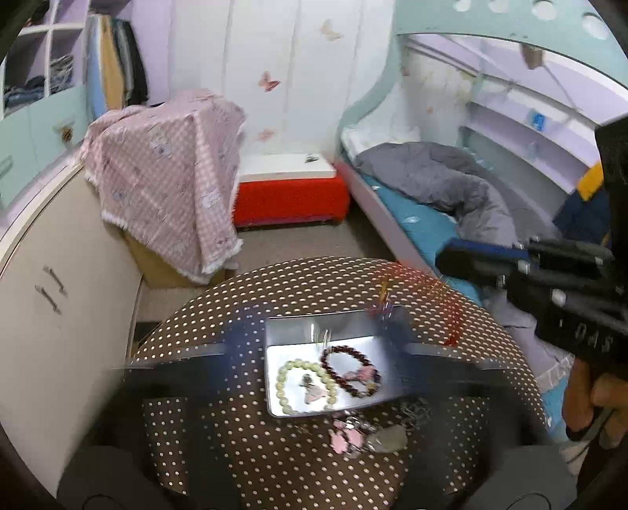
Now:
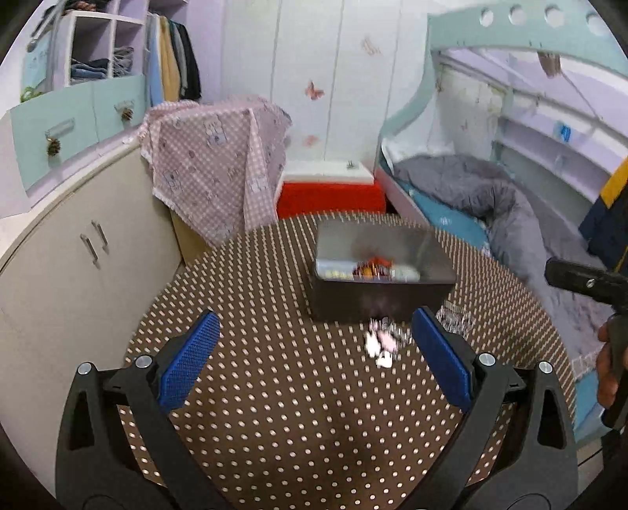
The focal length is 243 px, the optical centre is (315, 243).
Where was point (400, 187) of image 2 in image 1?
[364, 181]
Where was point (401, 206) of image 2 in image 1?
[365, 203]
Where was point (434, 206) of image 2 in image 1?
[400, 202]
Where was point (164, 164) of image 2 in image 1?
[111, 183]
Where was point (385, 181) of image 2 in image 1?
[347, 175]
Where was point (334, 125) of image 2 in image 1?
[291, 116]
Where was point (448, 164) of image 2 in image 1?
[413, 152]
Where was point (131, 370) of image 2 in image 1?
on the gripper
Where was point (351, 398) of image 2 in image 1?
[322, 490]
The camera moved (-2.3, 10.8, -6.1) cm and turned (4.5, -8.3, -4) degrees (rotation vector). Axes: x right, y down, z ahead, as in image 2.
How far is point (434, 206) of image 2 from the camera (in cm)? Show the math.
In image 1: (400, 202)
Lens distortion: too large to triangulate
Depth by eye ≈ 111.0 cm
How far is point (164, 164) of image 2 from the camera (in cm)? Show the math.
In image 1: (111, 183)
Lens distortion: too large to triangulate
Depth by eye ≈ 82.2 cm
